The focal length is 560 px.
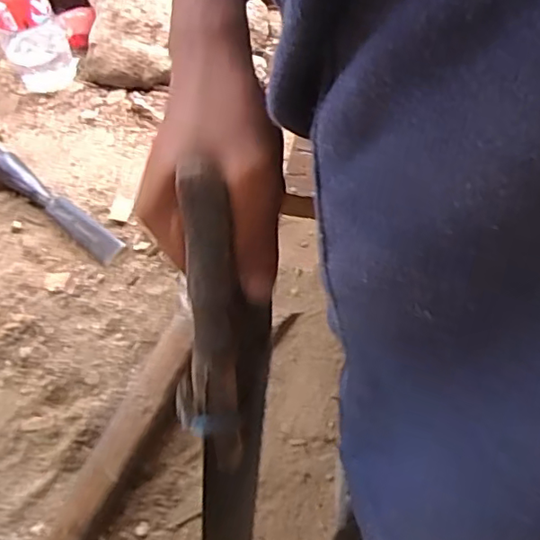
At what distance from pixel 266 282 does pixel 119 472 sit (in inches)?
9.89

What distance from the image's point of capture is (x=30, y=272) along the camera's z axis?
1.771 ft

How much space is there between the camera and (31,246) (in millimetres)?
550

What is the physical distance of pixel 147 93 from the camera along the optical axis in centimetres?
62.3

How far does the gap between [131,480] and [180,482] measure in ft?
0.119

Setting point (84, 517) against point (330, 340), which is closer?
point (84, 517)

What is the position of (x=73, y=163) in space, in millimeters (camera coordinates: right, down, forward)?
(-199, -115, 590)

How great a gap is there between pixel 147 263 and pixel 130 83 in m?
0.235

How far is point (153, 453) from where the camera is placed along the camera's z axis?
467 mm

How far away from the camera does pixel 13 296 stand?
528mm

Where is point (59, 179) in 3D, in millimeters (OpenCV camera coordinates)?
(-208, -98, 580)

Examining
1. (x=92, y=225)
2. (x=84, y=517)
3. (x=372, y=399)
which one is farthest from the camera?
(x=92, y=225)

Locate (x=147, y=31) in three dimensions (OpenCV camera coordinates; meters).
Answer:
(-0.138, -0.276, 0.620)

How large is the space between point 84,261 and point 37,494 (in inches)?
7.33

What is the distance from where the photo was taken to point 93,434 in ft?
1.565

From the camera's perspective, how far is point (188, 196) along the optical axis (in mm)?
237

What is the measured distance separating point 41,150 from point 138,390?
294mm

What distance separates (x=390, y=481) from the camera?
0.709 ft

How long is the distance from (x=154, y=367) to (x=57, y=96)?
355mm

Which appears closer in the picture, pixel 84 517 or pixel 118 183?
pixel 84 517

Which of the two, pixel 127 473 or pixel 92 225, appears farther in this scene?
pixel 92 225

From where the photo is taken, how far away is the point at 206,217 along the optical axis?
24.1 cm

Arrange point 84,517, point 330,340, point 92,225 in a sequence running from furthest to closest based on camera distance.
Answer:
point 92,225
point 330,340
point 84,517
